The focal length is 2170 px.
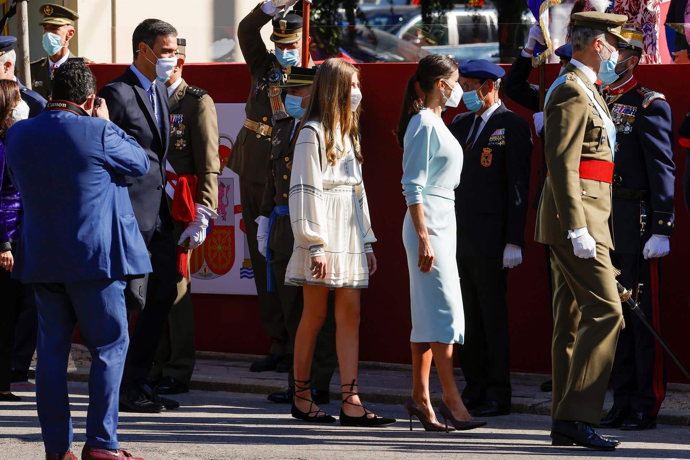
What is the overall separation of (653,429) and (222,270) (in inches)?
197

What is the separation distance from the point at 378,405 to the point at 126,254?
13.2 feet

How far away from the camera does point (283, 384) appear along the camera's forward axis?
47.1ft

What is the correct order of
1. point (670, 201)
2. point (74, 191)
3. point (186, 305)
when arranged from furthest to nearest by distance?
point (186, 305) → point (670, 201) → point (74, 191)

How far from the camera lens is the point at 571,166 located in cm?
1071

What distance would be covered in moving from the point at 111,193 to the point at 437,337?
2.42 meters

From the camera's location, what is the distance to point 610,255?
39.9ft

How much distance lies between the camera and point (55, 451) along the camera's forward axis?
9992 mm

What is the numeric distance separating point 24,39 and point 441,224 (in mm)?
6722

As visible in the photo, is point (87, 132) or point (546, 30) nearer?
point (87, 132)

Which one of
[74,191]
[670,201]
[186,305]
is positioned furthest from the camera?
[186,305]

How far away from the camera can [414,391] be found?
1183 centimetres

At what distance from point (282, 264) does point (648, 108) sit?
267cm

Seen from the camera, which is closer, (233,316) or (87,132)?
(87,132)

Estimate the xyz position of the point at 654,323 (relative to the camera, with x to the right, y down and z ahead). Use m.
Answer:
(1.75, 0.53, 12.29)

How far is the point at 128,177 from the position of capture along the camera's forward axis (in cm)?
1138

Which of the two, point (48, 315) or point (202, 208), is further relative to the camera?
point (202, 208)

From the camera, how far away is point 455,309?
1177 cm

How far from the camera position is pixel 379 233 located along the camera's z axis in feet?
50.5

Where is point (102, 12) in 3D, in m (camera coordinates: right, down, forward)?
(-2.74, -2.45, 24.48)

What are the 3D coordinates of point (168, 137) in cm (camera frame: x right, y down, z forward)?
(-104, -55, 1281)

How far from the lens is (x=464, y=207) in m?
13.2

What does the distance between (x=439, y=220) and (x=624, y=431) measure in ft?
5.10
